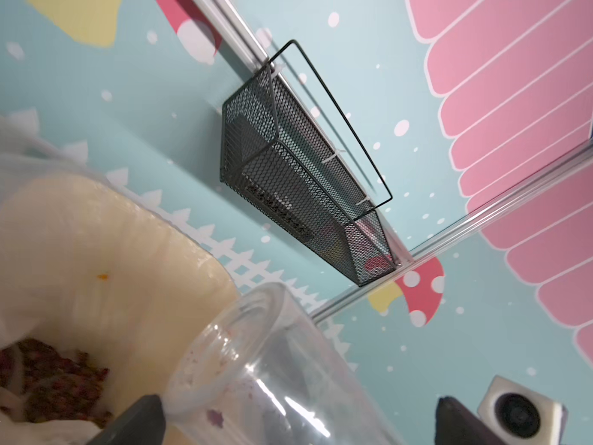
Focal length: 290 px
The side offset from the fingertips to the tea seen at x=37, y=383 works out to 29.4 cm left.
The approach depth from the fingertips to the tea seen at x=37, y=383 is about 16.3 cm.
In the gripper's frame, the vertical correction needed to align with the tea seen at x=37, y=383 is 18.4 cm down.
